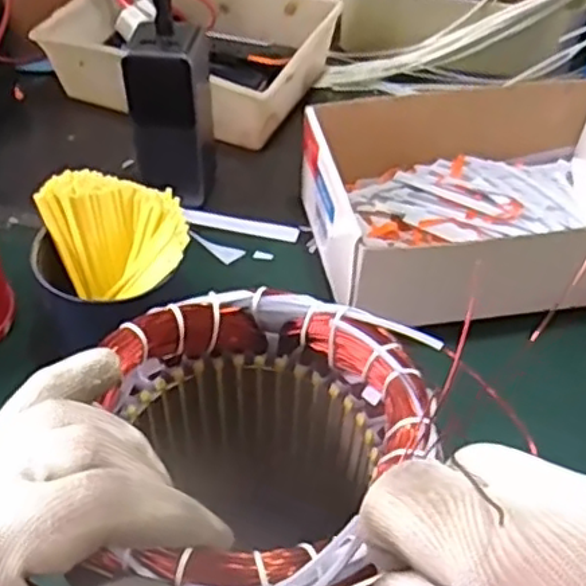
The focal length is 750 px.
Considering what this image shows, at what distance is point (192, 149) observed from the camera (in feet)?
1.998

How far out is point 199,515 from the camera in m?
0.227

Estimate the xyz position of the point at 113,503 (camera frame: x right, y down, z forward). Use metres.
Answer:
(-0.053, 0.062, 0.212)

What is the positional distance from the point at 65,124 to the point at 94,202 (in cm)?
27.4

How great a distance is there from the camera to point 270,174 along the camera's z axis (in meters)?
0.697

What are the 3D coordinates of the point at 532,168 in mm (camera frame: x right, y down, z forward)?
(193, -95, 648)

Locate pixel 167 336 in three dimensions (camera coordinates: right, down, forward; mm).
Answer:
(-52, 19, 304)

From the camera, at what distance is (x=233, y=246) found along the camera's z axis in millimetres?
601

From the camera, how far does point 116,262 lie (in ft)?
1.640

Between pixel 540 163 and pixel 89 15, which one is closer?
pixel 540 163

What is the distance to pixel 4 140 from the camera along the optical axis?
2.296 feet

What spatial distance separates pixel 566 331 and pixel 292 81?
1.085ft

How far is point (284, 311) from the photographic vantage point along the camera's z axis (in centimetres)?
31.3

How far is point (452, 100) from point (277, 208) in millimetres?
162

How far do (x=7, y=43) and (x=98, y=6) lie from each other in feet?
0.318

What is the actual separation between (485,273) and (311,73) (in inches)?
12.95

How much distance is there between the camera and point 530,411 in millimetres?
502

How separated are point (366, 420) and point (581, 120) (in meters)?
0.457

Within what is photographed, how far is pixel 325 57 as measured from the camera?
0.785 meters
